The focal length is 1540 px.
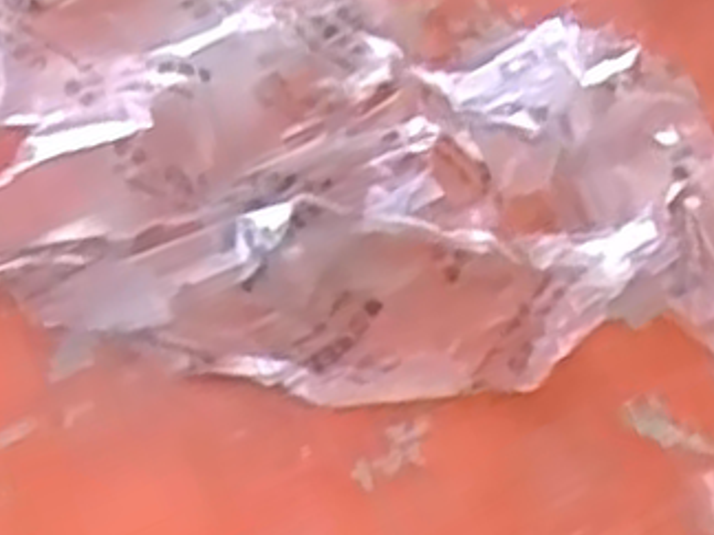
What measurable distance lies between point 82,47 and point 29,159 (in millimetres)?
79

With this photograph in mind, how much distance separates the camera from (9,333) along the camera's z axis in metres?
0.631

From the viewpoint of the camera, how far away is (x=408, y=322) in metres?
0.632

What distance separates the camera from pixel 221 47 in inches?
26.47

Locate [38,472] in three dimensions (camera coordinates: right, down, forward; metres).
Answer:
(-0.122, 0.079, 0.588)

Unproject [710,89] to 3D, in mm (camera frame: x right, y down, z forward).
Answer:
(173, -88, 756)

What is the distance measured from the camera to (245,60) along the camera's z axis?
0.676m

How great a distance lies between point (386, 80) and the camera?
692 mm

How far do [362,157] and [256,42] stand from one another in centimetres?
6.9

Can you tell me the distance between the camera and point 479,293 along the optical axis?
64.2cm

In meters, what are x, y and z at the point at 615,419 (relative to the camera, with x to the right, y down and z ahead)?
(0.104, 0.061, 0.619)

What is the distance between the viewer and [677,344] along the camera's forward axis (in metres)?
0.657

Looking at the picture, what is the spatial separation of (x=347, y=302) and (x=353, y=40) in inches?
5.18

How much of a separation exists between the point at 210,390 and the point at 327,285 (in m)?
0.068

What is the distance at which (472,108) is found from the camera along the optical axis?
2.084 feet

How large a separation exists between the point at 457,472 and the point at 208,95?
7.70 inches

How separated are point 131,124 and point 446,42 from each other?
7.54 inches

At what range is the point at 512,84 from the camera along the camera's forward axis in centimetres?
63.3
